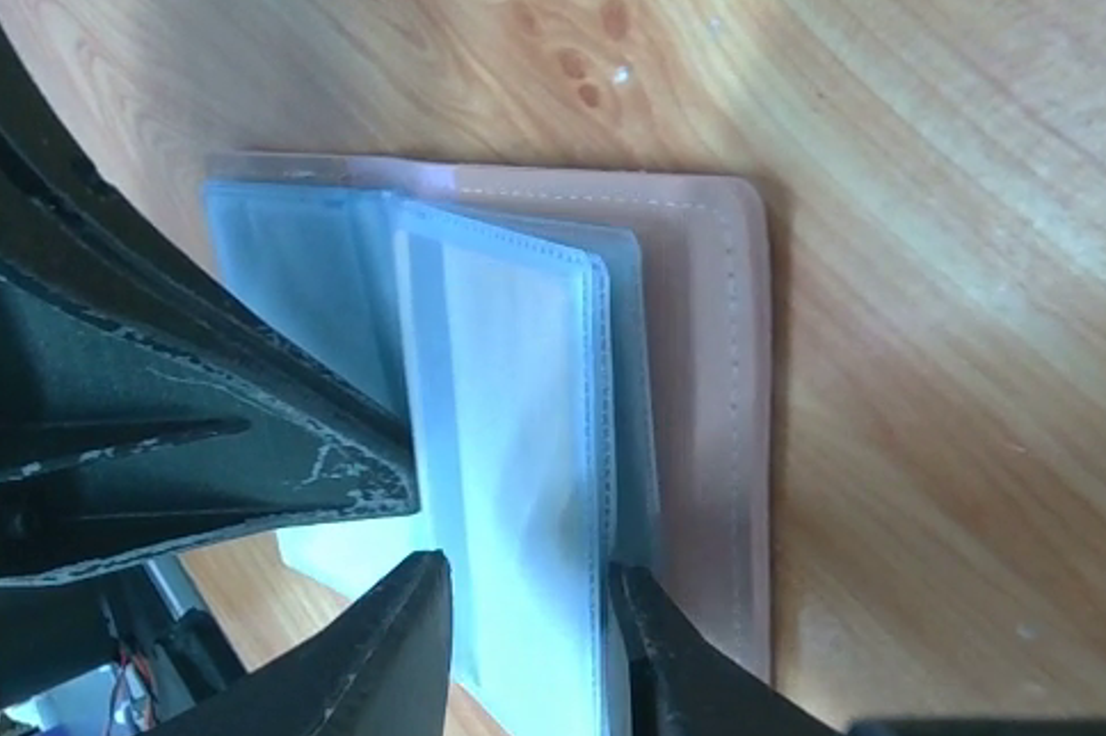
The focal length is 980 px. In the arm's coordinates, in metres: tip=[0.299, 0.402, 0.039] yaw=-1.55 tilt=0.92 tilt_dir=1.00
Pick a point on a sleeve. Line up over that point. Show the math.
Sleeve: pixel (519, 405)
Spot straight below the gripper: (556, 562)
Offset right in the picture ≈ -0.009 m
Offset up in the picture ≈ 0.023 m
Picture right, in the arm's axes = (cos(yaw), sin(yaw)) = (cos(-1.55), sin(-1.55)) = (0.021, -1.000)
Picture up, in the arm's axes = (-sin(yaw), cos(yaw)) = (1.000, 0.021)
Move = offset right × picture right + offset up × picture up = -0.009 × (0.021, -1.000) + 0.023 × (1.000, 0.021) = (0.023, 0.009) m
Goal = tip + move = (0.299, 0.402) + (0.023, 0.009) = (0.322, 0.411) m
Length of the move = √(0.023² + 0.009²) = 0.025 m
Already lined up (within 0.02 m)? 0.025 ≥ 0.02, so no
